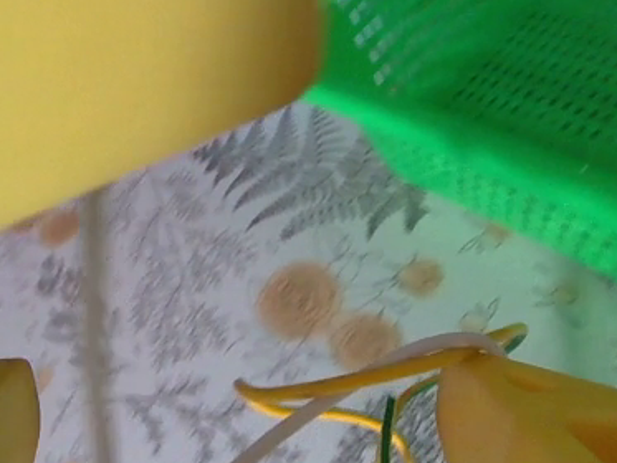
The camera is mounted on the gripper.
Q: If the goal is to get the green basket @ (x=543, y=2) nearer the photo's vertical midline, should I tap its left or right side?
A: Right
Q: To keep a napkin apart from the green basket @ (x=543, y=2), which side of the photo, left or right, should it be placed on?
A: Left
